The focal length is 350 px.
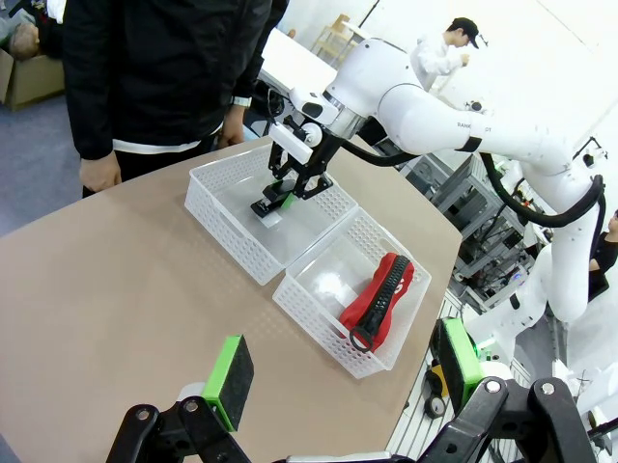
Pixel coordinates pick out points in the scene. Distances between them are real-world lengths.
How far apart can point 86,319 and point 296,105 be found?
0.437 metres

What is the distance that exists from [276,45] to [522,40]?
9.027 feet

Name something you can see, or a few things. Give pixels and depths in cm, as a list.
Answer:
- stapler (274, 198): 62.4 cm
- pouch (379, 298): 53.1 cm

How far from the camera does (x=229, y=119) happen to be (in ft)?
2.838

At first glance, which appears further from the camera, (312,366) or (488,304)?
(488,304)

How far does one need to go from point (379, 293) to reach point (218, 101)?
0.513m

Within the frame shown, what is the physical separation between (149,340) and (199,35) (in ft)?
1.607

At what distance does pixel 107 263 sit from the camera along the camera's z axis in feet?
1.406

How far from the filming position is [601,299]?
2.640 metres

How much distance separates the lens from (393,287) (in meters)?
0.549

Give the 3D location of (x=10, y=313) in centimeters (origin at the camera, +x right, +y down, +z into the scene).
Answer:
(-36.4, 9.3, 30.7)

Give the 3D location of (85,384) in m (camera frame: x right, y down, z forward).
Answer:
(-0.257, 0.169, 0.320)

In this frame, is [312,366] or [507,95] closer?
[312,366]

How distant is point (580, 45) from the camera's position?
2.295m

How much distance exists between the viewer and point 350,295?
2.099 feet

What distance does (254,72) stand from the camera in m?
0.804

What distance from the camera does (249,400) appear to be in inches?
16.52

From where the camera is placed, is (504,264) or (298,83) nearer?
(298,83)
